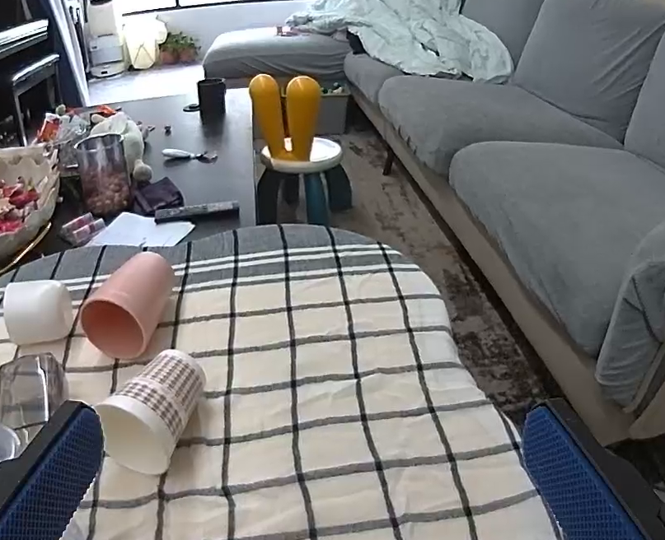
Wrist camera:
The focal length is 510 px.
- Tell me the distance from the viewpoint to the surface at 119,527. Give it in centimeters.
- 32.1 cm
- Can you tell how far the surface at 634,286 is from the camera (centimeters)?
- 58.3 cm
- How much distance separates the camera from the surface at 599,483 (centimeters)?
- 7.6 cm
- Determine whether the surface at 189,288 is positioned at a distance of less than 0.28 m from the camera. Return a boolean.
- false
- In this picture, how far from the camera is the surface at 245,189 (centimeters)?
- 101.3 cm
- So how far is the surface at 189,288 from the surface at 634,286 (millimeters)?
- 561 mm
